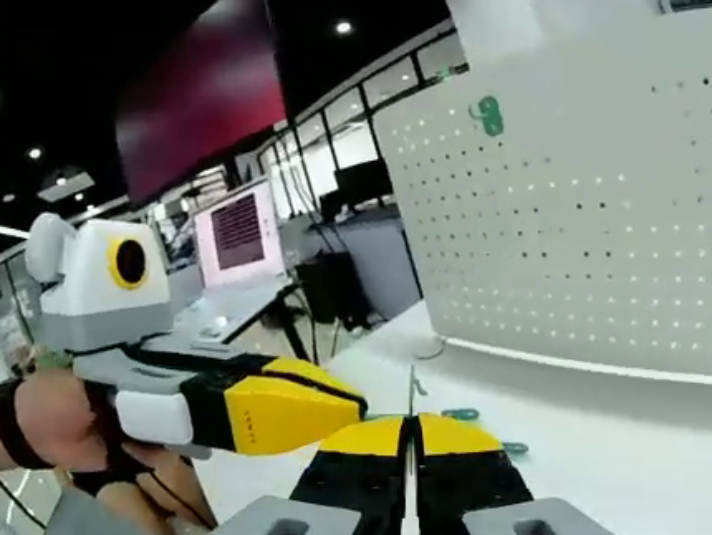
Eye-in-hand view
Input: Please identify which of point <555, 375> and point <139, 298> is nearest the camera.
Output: Point <139, 298>
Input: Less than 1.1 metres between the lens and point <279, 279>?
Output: Yes
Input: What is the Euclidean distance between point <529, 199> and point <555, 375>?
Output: Approx. 0.219 metres
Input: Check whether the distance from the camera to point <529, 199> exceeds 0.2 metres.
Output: Yes
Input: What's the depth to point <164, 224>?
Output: Approx. 5.181 metres
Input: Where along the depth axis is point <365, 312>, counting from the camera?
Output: Approx. 2.783 metres
